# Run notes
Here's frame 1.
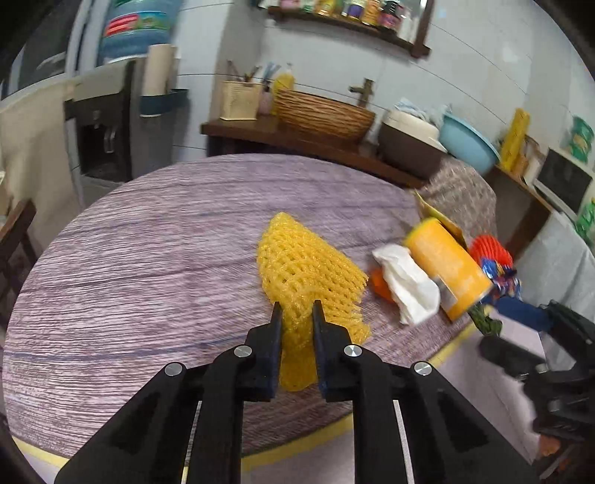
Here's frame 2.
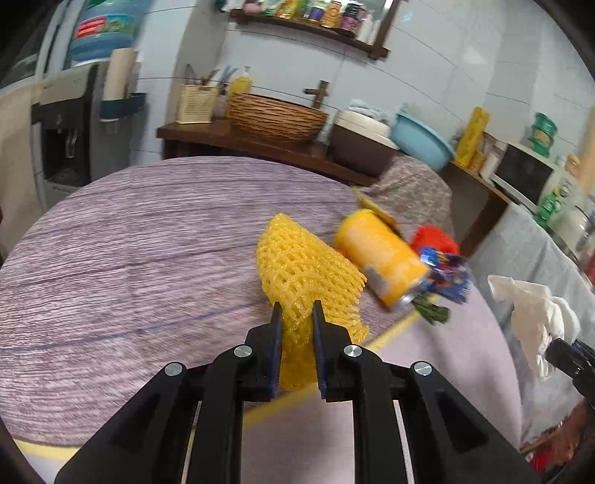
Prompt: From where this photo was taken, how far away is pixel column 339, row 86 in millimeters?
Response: 906 mm

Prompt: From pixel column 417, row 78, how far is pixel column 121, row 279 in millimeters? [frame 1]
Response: 1295 mm

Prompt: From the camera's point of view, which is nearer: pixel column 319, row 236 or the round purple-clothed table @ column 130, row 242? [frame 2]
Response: the round purple-clothed table @ column 130, row 242

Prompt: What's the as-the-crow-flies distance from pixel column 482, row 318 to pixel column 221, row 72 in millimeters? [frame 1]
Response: 994 mm

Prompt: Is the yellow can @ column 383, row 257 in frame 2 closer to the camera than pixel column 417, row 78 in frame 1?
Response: yes

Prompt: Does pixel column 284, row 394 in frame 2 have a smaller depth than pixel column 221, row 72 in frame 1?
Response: yes

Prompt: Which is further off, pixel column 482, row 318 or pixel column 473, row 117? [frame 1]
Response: pixel column 473, row 117

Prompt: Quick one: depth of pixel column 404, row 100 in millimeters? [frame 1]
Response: 579 mm

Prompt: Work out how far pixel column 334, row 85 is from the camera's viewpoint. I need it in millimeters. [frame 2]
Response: 901 mm

